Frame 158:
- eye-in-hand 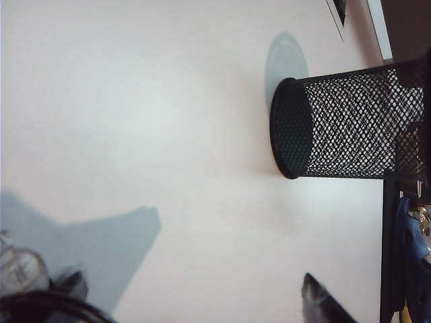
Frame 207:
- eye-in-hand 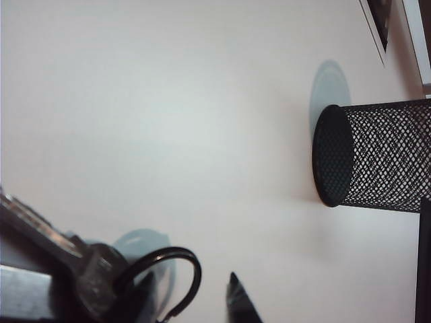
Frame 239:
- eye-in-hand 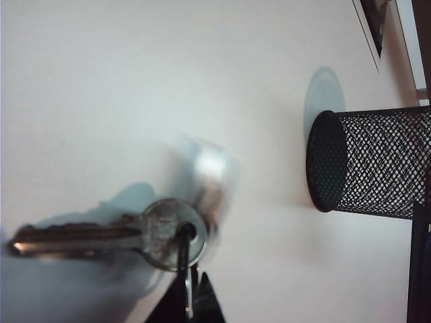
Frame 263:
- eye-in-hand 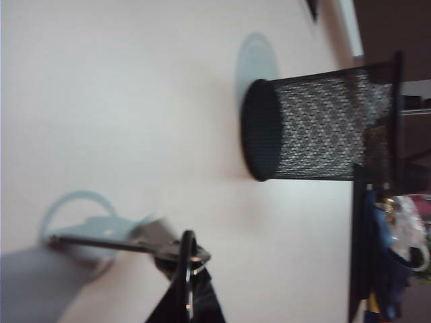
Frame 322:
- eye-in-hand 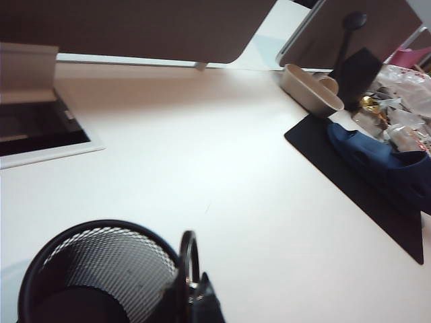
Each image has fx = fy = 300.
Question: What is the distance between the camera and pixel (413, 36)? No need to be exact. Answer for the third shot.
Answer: 511 mm

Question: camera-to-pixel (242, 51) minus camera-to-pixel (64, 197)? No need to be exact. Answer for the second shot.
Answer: 66 mm

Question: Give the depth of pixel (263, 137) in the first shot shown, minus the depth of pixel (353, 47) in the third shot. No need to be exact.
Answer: -78 mm

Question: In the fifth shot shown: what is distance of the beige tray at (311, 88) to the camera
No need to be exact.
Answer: 855 mm

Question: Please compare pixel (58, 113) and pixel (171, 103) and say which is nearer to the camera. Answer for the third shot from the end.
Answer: pixel (58, 113)

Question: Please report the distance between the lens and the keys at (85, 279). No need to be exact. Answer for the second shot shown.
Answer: 94 mm

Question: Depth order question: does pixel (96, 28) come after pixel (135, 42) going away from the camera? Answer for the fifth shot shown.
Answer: no

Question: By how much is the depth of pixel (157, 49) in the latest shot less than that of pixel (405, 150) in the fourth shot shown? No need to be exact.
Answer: 617 mm

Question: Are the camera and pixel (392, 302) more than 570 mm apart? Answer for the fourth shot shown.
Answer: yes

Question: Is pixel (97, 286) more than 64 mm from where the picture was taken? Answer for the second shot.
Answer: yes

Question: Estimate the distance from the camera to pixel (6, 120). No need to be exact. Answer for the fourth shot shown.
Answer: 91 mm

